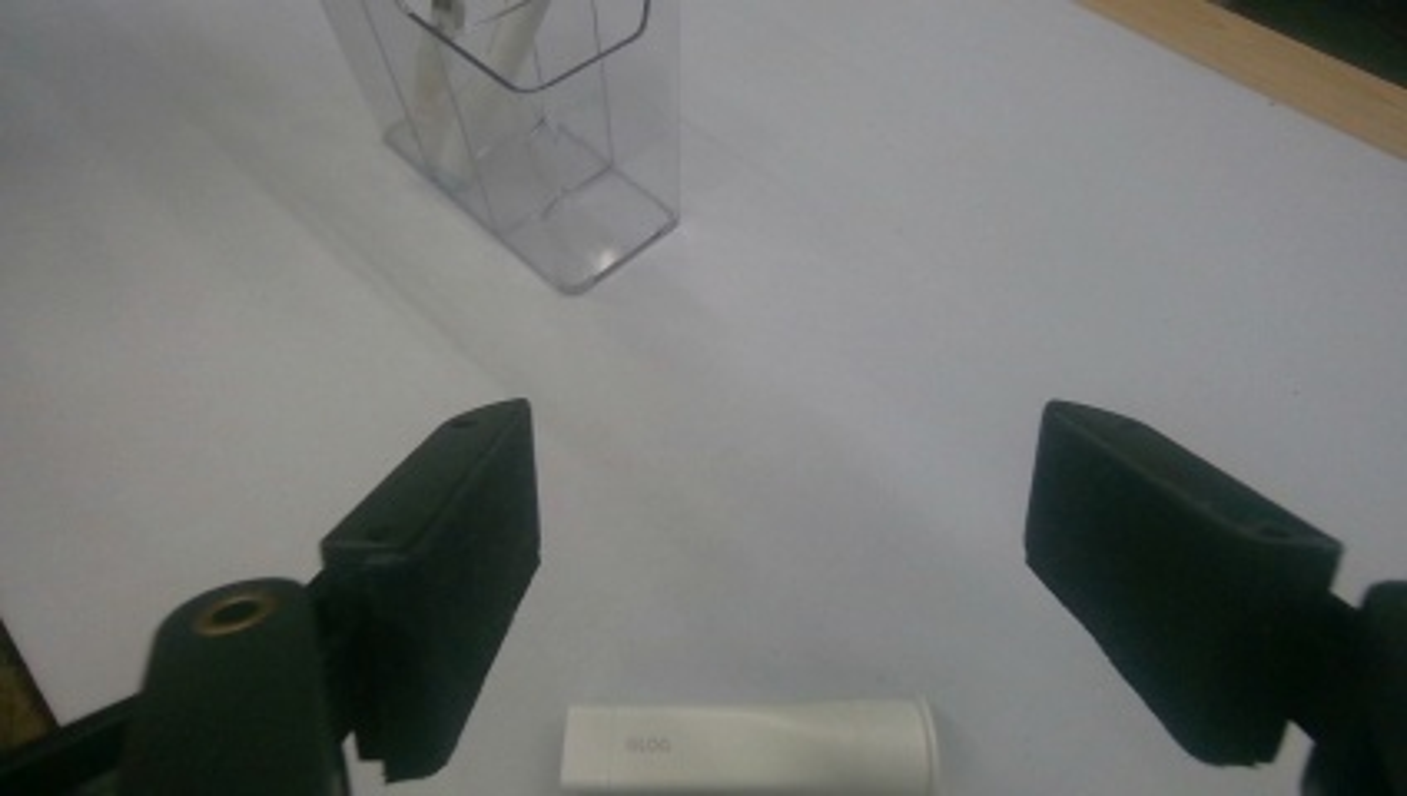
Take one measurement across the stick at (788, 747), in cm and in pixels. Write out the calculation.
Physical size ≈ 8.8 cm
Opposite edges: (562, 747), (937, 747)
Size in pixels = 937 - 562 = 375 px
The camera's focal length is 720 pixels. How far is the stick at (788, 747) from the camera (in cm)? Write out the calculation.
Distance = focal length × physical size / size in pixels = 720 × 8.8 / 375 = 16.9 cm
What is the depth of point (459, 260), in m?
0.274
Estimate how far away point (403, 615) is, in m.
0.063
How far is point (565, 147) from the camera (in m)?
0.213
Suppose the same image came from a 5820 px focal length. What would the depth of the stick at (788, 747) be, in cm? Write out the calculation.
Distance = focal length × physical size / size in pixels = 5820 × 8.8 / 375 = 136.6 cm
